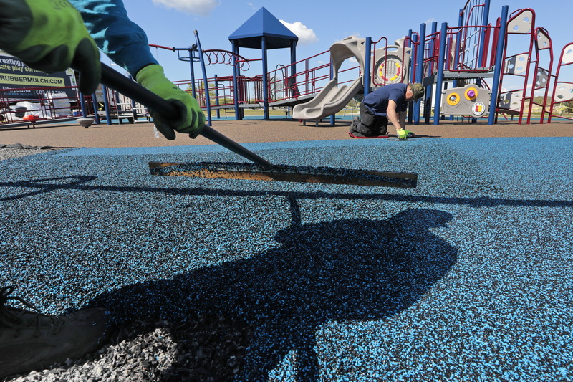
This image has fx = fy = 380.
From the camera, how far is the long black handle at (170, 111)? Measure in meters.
1.51
